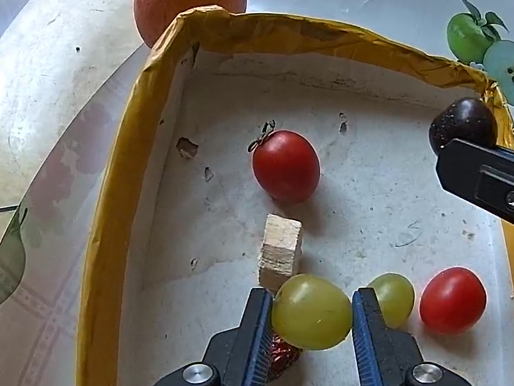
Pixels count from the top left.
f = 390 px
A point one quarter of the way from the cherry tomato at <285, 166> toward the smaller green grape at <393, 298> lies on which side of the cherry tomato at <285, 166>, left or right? Right
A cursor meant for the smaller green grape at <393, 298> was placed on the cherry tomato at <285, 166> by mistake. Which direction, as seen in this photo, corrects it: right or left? Right
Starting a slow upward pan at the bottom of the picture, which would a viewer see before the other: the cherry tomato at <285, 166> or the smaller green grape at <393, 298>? The smaller green grape
